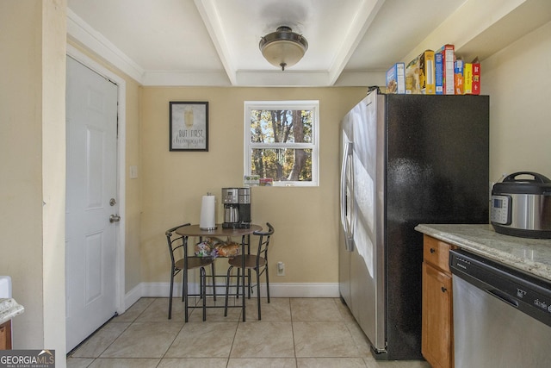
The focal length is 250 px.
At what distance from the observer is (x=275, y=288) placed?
266 centimetres

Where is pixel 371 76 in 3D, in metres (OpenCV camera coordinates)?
(1.00, -1.12, 2.59)

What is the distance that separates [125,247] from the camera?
2.38 m

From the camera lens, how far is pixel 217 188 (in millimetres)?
2680

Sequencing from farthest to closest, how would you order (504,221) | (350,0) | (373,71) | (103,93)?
(373,71), (103,93), (350,0), (504,221)

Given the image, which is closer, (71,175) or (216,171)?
(71,175)

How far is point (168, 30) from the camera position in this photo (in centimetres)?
188

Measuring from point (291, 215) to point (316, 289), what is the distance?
821 mm

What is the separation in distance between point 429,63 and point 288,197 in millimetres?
1645

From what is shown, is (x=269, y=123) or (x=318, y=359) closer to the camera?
(x=318, y=359)

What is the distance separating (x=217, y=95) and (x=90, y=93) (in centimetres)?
112

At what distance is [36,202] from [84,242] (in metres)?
1.16

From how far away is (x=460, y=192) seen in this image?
1679 millimetres

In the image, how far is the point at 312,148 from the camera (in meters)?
2.75

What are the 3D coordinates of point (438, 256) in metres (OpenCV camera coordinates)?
(0.93, 0.41, 1.43)

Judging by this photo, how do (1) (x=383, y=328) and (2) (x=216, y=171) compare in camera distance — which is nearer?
(1) (x=383, y=328)

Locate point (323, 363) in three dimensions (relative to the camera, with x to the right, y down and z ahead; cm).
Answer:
(32, 121, 169)

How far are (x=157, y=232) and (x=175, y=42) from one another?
1845 mm

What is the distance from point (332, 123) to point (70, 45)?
229 centimetres

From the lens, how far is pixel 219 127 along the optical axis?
268cm

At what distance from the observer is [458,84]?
1.70m

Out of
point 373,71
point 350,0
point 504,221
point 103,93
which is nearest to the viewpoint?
point 504,221

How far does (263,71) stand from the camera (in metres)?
2.60
